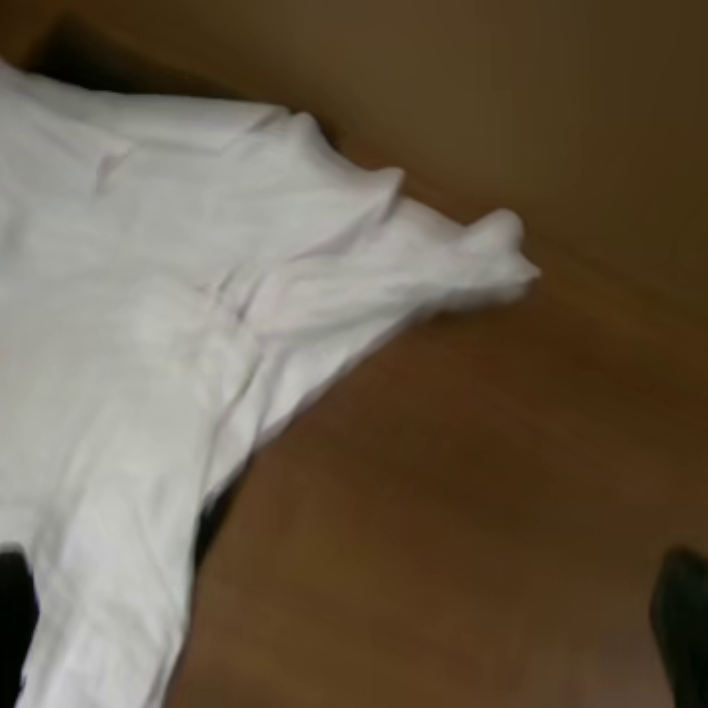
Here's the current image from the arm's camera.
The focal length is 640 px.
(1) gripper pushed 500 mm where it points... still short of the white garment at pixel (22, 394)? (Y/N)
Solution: N
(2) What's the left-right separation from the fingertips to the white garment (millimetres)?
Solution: 174 to the left
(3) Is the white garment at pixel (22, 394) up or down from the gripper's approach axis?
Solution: down
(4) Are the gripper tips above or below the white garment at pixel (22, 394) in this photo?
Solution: below
